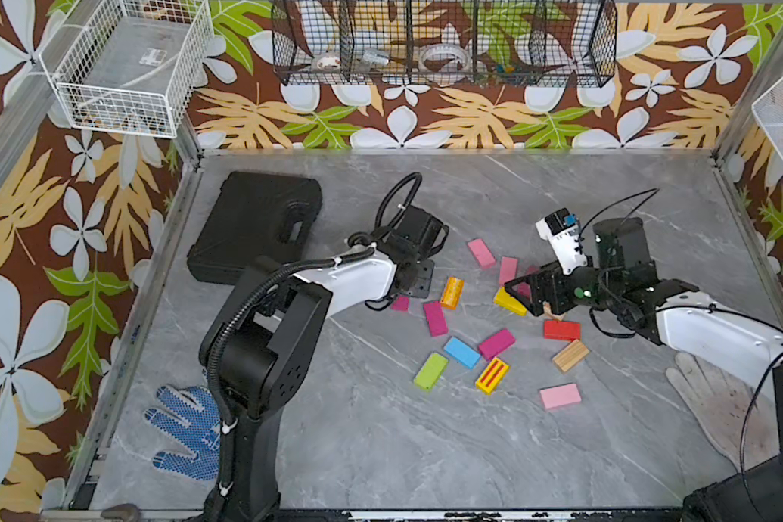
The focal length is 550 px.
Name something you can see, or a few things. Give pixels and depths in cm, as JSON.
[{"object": "blue block", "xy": [466, 355], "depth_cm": 92.2}, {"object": "magenta block", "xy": [434, 314], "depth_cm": 98.2}, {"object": "green block", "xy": [426, 377], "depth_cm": 90.2}, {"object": "tan wooden block", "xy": [575, 351], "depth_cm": 92.8}, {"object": "black plastic case", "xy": [244, 203], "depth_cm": 106.2}, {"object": "yellow red striped block", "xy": [493, 374], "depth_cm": 90.0}]
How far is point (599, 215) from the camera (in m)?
0.818
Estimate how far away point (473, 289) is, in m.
1.017
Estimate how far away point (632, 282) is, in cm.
72.1
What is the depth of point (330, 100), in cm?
115.7
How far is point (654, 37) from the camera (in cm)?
104.3
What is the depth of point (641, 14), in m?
1.006
